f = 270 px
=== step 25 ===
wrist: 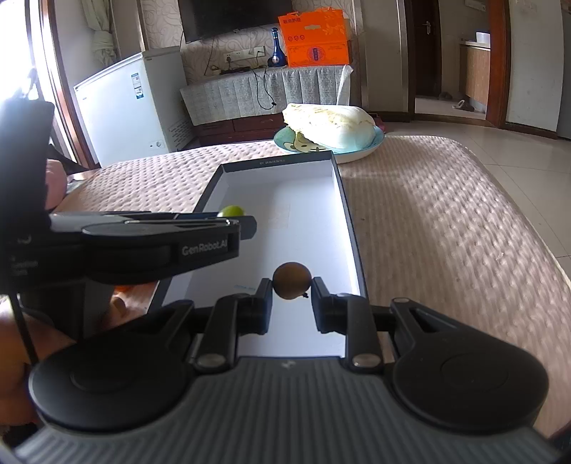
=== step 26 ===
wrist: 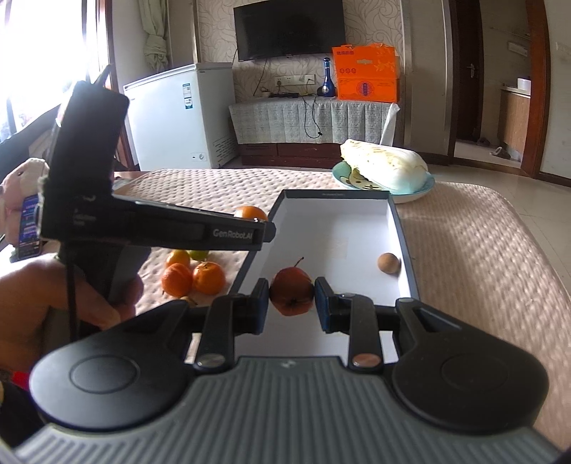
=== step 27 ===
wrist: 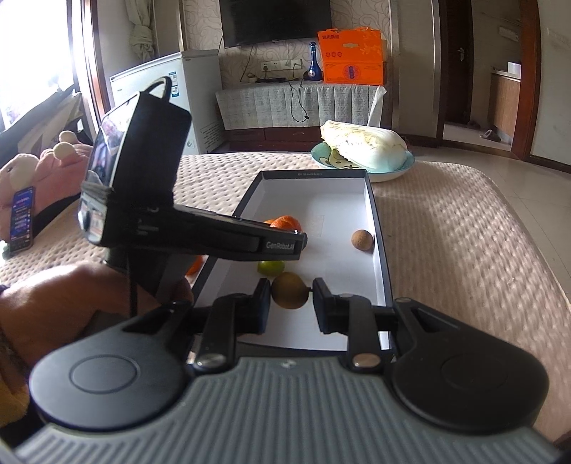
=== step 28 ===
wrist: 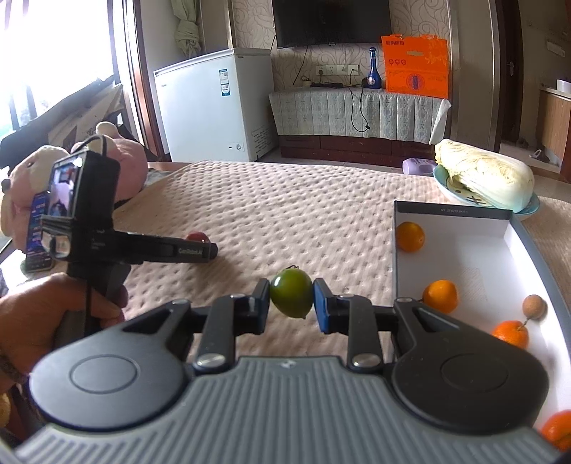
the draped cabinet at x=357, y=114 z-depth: 1.544 m
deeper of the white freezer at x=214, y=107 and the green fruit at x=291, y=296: the white freezer
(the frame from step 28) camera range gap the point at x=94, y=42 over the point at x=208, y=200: 0.851 m
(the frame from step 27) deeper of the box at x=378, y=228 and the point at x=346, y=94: the point at x=346, y=94
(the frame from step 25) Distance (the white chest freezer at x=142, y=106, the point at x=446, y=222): 1.921 m
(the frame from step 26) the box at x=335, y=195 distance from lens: 0.404 m
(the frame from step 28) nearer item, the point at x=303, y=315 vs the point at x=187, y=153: the point at x=303, y=315
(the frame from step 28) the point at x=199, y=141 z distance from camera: 1.894 m
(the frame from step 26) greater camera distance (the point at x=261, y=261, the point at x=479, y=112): the point at x=479, y=112
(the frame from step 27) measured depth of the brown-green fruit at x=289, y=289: 0.128 m
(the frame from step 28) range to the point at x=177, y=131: 1.922 m
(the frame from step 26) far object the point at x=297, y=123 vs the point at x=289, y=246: the point at x=297, y=123
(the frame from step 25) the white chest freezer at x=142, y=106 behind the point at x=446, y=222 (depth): 1.252 m
